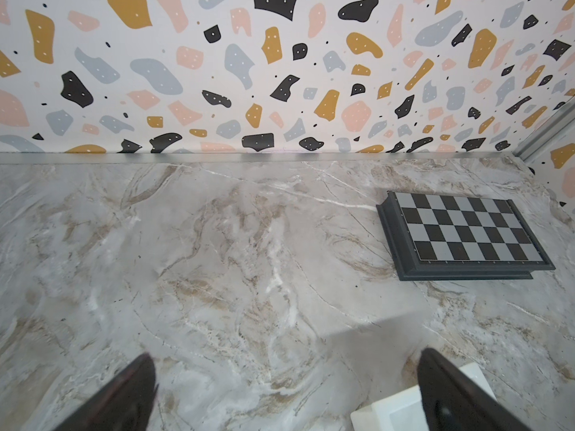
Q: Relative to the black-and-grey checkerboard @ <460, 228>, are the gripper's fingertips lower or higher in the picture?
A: lower
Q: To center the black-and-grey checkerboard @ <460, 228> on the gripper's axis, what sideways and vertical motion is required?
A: right 26.5 cm, then down 11.5 cm
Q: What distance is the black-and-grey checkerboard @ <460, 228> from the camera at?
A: 40.4 cm
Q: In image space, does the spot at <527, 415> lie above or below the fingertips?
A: below
